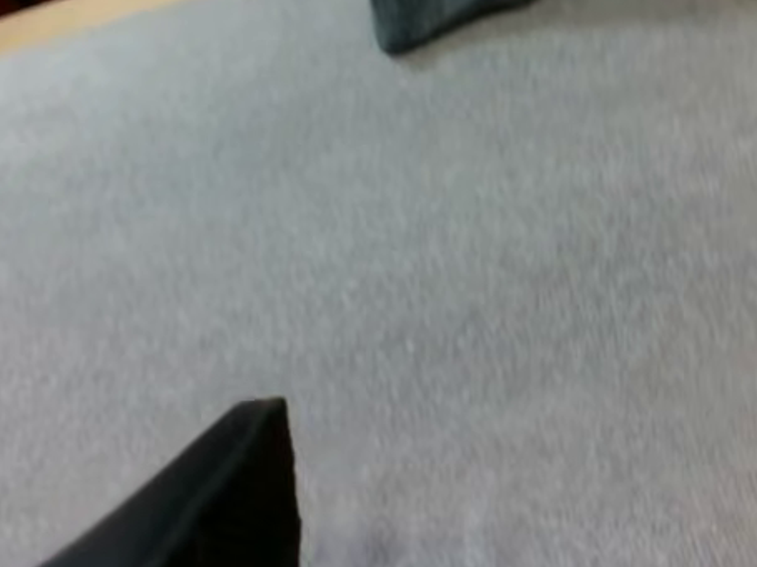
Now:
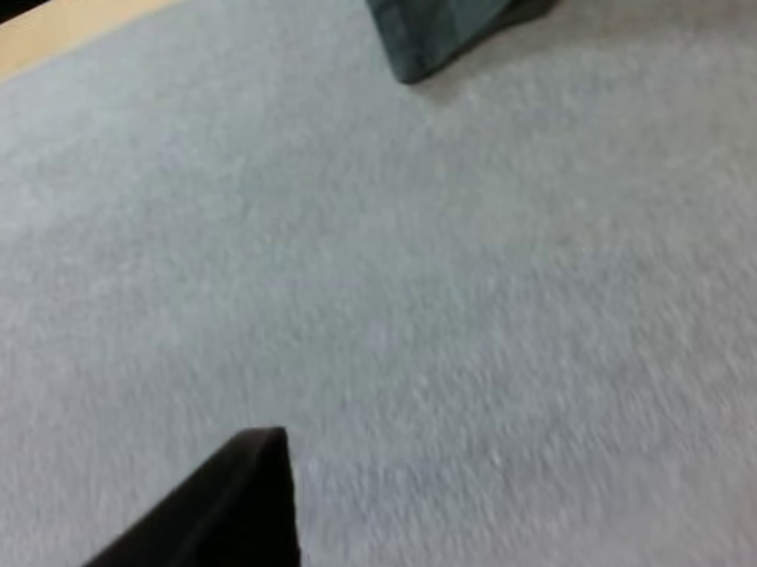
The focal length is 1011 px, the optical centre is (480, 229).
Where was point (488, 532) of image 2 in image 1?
[388, 414]
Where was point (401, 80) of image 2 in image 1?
[385, 50]
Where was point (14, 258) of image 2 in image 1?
out of view
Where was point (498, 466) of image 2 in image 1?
[410, 357]
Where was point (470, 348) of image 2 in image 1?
[403, 259]
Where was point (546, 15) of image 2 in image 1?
[526, 7]
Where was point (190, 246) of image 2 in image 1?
[157, 178]
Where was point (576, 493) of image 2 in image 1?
[481, 380]
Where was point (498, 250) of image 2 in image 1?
[446, 182]
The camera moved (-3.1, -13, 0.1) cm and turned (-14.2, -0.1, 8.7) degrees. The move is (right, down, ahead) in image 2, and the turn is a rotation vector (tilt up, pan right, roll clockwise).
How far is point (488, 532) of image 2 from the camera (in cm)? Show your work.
In image 1: (388, 414)
Lens distortion: small
Without the rotation = (388, 414) rotated by (14.2, 0.1, -8.7) degrees = (401, 174)
Parallax in y = 174 - 532 = -358 px
Pixels from centre = 174 - 229 = -55 px
Depth = (focal length * move down - pixels from centre * move ahead) / parallax = (1011 * (-13) - (-55) * 0.1) / (-358) = (-13143 - (-5.5)) / (-358) = -13137.5 / (-358) = 36.7 cm
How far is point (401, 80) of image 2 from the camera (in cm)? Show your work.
In image 1: (385, 50)
Lens distortion: small
Without the rotation = (385, 50) rotated by (14.2, 0.1, -8.7) degrees = (331, -207)
Parallax in y = -207 - 80 = -287 px
Pixels from centre = -207 - 229 = -436 px
Depth = (focal length * move down - pixels from centre * move ahead) / parallax = (1011 * (-13) - (-436) * 0.1) / (-287) = (-13143 - (-43.6)) / (-287) = -13099.4 / (-287) = 45.6 cm
